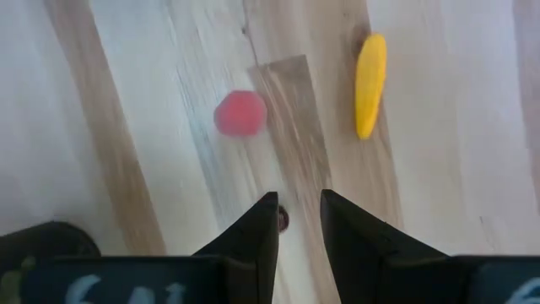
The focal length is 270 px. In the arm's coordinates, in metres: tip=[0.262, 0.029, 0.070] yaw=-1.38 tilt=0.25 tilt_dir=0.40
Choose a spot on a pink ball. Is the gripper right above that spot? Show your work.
Pink ball: at (239, 113)
Going straight down, the gripper lands at: (294, 169)
Error right in the picture ≈ -0.033 m
Error up in the picture ≈ 0.038 m
Picture right, in the arm's axes = (cos(yaw), sin(yaw)) = (cos(-1.38), sin(-1.38)) = (0.190, -0.982)
Picture up, in the arm's axes = (-sin(yaw), cos(yaw)) = (0.982, 0.190)
Move = error right × picture right + error up × picture up = -0.033 × (0.190, -0.982) + 0.038 × (0.982, 0.190) = (0.031, 0.040) m
New position = tip + move = (0.262, 0.029) + (0.031, 0.040) = (0.293, 0.069) m
Distance to move = √(0.031² + 0.040²) = 0.051 m
Lined up (within 0.02 m)? 0.051 ≥ 0.02, so no
